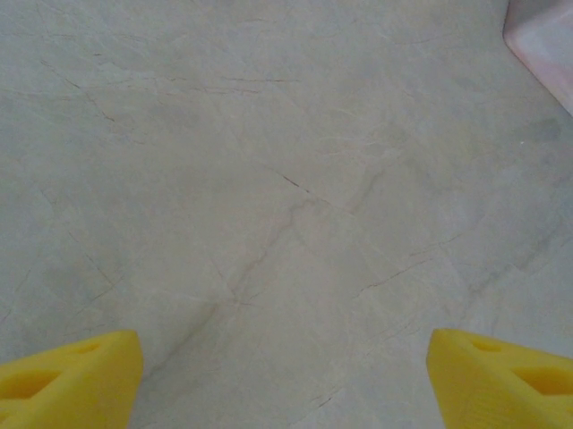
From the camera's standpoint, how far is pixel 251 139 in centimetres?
18.2

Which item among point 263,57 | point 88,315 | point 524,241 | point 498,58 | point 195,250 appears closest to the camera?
point 88,315

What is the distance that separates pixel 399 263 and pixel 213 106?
0.142 meters

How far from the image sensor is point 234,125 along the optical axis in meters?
0.179

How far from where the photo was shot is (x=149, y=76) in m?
0.163

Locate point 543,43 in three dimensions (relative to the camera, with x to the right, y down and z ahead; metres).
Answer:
(0.244, -0.160, 0.323)

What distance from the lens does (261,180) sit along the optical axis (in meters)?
0.181

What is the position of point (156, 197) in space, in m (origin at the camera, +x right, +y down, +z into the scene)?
(-0.055, -0.008, 0.155)

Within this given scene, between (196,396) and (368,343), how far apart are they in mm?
97

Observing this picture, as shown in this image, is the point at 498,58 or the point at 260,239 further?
the point at 498,58

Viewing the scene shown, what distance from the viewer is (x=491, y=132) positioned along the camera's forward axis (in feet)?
0.946

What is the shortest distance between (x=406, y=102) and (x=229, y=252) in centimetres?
16.7

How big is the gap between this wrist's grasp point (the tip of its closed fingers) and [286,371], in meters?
0.088

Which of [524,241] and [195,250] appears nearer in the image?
[195,250]

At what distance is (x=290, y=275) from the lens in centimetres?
18.0

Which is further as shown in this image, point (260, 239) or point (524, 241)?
point (524, 241)

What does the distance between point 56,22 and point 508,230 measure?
0.318 m

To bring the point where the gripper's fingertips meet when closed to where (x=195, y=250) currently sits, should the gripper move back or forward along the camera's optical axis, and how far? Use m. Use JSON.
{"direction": "forward", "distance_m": 0.067}

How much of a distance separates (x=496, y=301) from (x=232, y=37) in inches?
9.90

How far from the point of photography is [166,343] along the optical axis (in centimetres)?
14.8

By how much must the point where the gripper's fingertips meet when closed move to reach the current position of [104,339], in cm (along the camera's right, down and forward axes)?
(-4.3, -0.5, -0.9)

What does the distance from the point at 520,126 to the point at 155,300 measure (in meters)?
0.335

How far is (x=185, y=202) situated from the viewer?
16.1 cm

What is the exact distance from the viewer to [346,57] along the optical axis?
22.4 cm

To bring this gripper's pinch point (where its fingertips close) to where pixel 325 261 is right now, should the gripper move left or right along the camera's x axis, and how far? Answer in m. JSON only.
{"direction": "right", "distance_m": 0.023}

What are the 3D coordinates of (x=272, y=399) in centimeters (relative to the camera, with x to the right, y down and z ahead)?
(-0.4, 8.7, 16.5)

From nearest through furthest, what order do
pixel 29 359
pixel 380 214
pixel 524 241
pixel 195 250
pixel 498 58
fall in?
pixel 29 359 → pixel 195 250 → pixel 380 214 → pixel 524 241 → pixel 498 58
